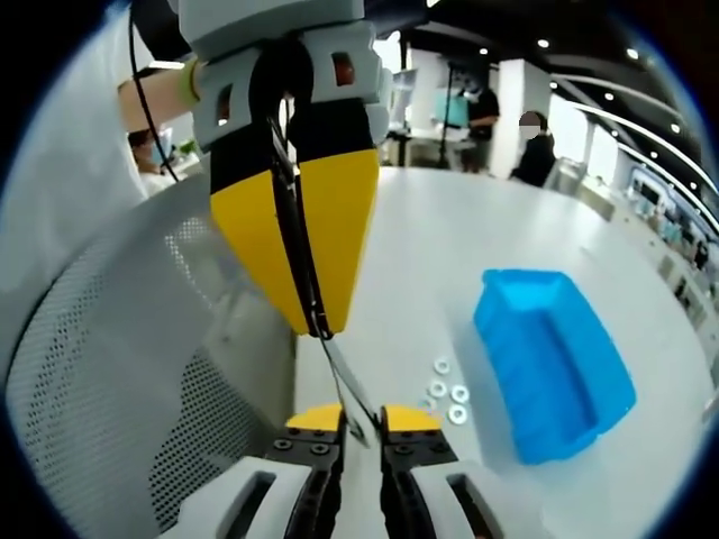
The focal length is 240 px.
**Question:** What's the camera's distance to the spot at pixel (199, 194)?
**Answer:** about 161 millimeters

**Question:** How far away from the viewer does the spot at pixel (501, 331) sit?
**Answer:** about 168 millimeters

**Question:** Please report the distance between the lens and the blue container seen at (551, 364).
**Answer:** about 170 millimeters

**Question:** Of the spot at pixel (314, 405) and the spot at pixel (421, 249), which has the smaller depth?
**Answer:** the spot at pixel (314, 405)

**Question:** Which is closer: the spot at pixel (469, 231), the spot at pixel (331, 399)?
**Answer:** the spot at pixel (331, 399)

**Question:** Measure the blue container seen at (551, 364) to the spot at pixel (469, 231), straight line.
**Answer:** about 251 millimeters

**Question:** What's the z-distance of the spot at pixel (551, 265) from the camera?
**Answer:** about 298 millimeters

